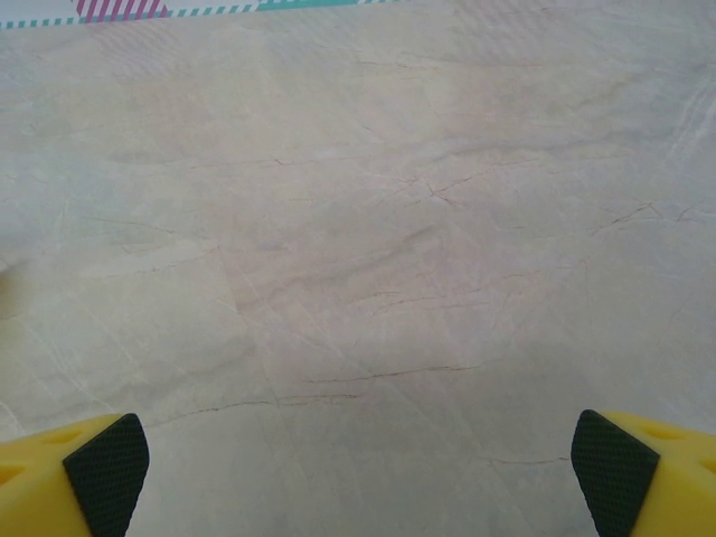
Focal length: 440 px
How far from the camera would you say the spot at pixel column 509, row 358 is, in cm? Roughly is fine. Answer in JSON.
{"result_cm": 17}
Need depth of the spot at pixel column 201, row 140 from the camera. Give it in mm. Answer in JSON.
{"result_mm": 264}
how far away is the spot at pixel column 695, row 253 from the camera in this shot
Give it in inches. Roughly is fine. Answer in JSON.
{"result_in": 7}
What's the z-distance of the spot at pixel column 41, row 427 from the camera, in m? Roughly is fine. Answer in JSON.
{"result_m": 0.17}
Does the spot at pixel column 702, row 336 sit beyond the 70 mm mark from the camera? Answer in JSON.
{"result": true}
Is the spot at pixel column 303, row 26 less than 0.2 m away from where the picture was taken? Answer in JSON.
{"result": false}
